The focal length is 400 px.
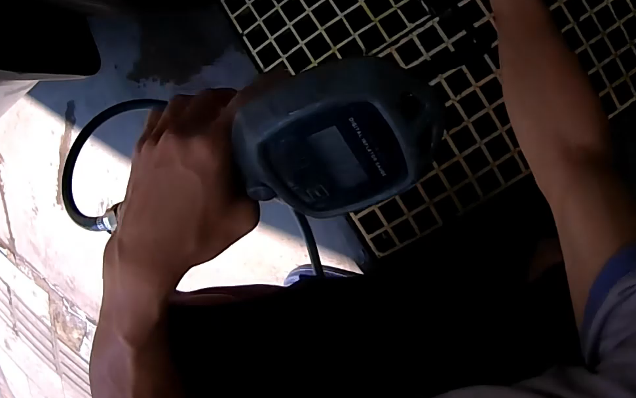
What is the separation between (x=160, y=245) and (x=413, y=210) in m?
0.451

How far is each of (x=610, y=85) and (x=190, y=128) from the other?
1.920 feet

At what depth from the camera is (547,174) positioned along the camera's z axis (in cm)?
29.7

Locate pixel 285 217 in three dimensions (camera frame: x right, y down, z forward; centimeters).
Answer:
(-5.5, 3.3, 68.8)

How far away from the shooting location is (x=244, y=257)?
731 mm

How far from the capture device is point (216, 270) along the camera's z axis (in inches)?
29.35

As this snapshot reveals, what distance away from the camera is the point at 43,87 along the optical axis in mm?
779

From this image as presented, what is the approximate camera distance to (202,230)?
24.4 cm

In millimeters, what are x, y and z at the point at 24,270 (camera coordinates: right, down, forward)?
(-1037, 291, 1132)

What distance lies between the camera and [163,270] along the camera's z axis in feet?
0.779

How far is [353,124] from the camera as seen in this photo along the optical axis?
0.694 ft

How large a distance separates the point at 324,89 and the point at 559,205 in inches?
8.48

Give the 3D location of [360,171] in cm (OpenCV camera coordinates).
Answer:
(2.5, -1.6, 23.9)

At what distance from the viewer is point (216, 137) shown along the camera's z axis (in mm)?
241

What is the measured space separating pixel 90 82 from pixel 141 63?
6.52 inches

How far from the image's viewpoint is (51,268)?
3.484 feet
